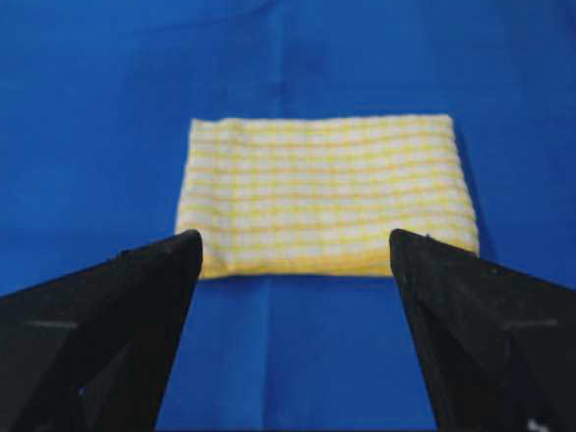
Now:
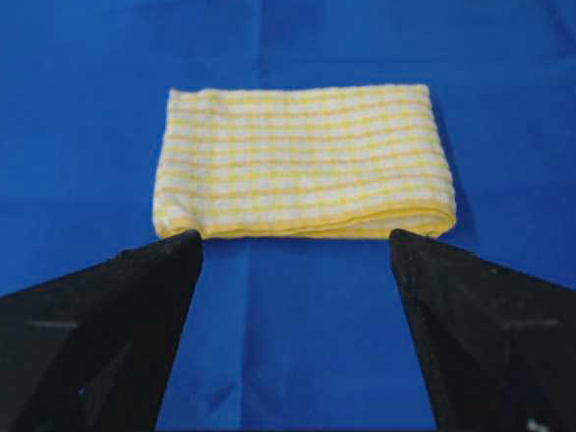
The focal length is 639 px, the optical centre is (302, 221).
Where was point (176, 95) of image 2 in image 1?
[198, 126]
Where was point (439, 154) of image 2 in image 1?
[463, 190]
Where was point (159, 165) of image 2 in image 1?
[181, 199]
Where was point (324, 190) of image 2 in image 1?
[346, 226]
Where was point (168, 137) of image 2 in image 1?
[190, 168]
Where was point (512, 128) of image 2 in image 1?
[537, 161]
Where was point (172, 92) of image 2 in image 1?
[194, 122]
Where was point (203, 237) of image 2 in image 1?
[225, 274]
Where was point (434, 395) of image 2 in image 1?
on the gripper
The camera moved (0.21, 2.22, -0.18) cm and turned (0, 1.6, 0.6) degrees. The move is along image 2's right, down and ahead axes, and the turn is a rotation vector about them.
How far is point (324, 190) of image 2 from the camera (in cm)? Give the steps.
Same point in image 1: (346, 226)
Lens distortion: small
Without the rotation = (346, 226) rotated by (0, -1.6, -0.6) degrees = (328, 226)
Shift in y = 226 - 190 = 36 px
Pixels from centre = 226 - 221 = 5 px
Depth = (focal length * move down - pixels from centre * move ahead) / shift = (639 * 2.22 - 5 * (-0.18)) / 36 = (1418.58 - (-0.9)) / 36 = 1419.48 / 36 = 39.4 cm
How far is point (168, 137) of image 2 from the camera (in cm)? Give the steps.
Same point in image 1: (190, 168)
Lens distortion: small
Without the rotation = (190, 168) rotated by (0, -1.6, -0.6) degrees = (171, 169)
Shift in y = 169 - 137 = 32 px
Pixels from centre = 169 - 221 = -52 px
Depth = (focal length * move down - pixels from centre * move ahead) / shift = (639 * 2.22 - (-52) * (-0.18)) / 32 = (1418.58 - 9.36) / 32 = 1409.22 / 32 = 44.0 cm
